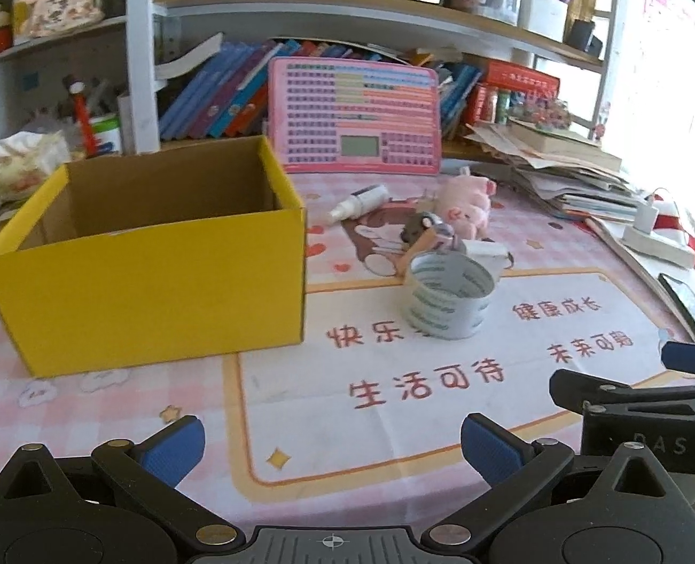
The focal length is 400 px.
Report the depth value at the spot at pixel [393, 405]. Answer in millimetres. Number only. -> 281
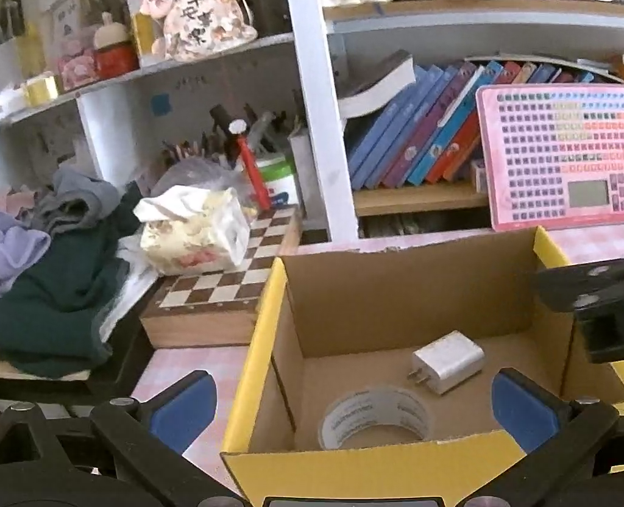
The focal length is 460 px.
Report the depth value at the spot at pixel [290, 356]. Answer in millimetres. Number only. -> 393
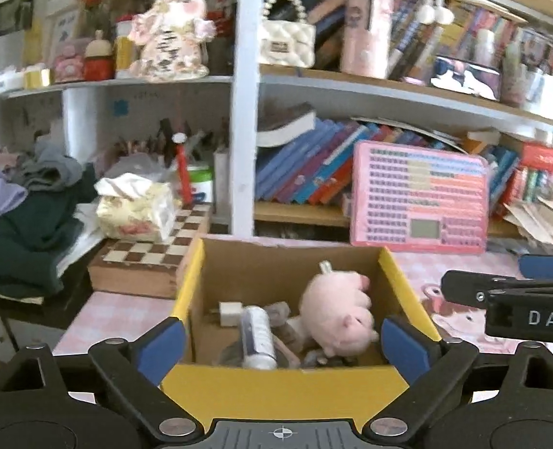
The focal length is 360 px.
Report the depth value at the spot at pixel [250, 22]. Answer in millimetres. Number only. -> 569
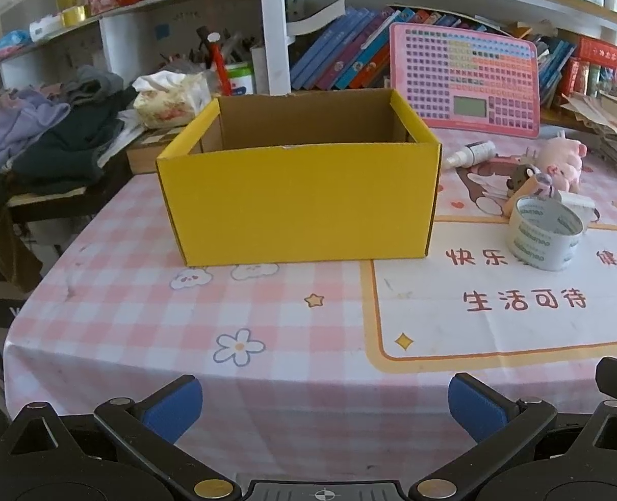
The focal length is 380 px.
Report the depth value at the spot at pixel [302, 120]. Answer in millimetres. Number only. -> 489
